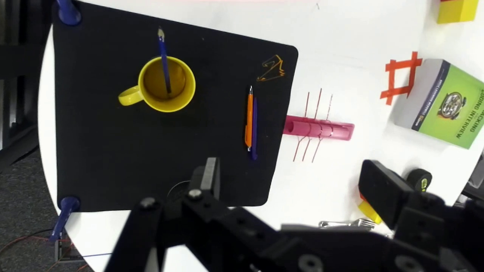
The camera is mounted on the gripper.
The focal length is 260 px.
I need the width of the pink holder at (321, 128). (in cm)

4.4 cm

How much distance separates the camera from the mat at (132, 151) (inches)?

19.4 in

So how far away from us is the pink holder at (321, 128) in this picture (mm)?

581 mm

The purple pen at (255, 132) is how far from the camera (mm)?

548 mm

